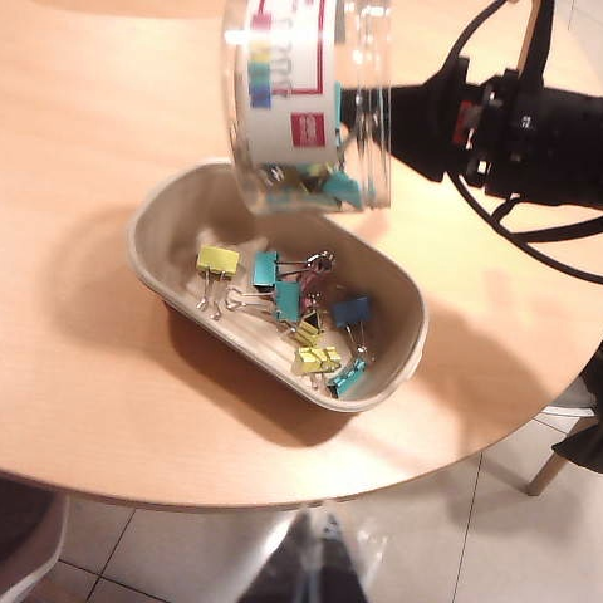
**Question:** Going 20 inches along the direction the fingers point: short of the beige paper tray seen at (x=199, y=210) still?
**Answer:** no

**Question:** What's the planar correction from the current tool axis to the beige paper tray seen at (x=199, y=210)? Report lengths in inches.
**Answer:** left 4.1 inches, down 2.0 inches

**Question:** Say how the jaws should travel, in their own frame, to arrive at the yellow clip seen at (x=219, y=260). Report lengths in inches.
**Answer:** left 3.6 inches, down 3.1 inches, forward 11.0 inches

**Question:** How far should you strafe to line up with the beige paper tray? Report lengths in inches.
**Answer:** left 4.1 inches

